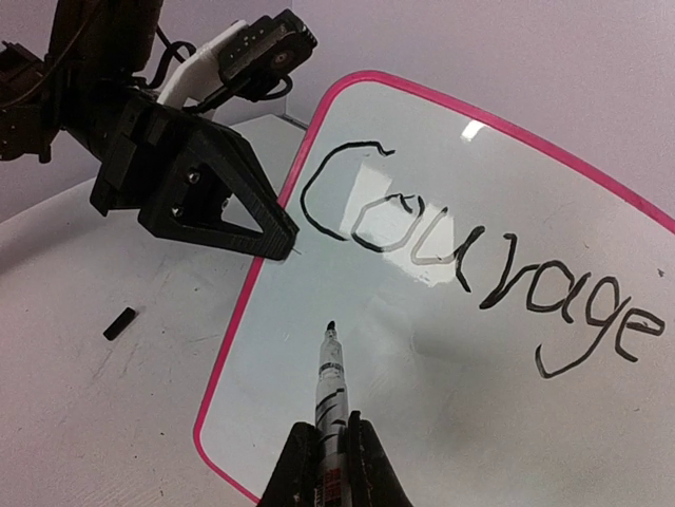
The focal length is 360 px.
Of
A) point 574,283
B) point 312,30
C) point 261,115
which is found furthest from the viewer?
point 261,115

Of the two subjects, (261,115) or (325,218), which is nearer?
(325,218)

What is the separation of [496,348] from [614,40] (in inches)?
16.60

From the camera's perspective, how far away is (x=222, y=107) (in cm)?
67.8

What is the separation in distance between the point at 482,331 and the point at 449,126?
0.319 feet

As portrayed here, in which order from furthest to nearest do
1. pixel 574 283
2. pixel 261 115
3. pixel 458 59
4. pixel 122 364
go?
pixel 261 115, pixel 458 59, pixel 122 364, pixel 574 283

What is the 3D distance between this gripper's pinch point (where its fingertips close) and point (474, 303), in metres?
0.097

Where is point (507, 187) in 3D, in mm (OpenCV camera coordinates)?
(81, -30, 150)

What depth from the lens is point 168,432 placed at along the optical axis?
0.272 meters

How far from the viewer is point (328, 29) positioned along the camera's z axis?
60.6cm

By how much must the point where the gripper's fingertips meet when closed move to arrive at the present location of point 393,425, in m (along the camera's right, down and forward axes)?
(0.032, 0.040, 0.083)

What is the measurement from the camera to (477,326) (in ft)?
0.523

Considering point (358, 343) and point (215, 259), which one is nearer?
point (358, 343)

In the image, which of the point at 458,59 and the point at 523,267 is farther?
the point at 458,59

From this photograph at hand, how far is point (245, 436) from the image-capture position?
0.696 feet

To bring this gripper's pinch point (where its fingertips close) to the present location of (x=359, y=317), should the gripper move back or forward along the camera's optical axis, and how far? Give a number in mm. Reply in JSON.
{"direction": "forward", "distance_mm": 86}

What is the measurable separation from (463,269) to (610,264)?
2.87 inches

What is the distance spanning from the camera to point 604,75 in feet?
1.055

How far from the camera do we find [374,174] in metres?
0.171

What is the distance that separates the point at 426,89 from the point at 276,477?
0.547 ft

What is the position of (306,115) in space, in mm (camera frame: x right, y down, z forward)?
(-51, -307, 767)

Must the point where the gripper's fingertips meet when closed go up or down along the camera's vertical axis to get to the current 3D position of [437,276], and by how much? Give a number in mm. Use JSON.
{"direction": "up", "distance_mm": 41}

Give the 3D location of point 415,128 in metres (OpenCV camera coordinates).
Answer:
(0.041, -0.060, 0.162)

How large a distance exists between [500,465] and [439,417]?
1.83 inches

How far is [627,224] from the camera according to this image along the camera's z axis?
129 millimetres

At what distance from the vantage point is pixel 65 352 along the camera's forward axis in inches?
12.04

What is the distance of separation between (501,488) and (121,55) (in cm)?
34.1
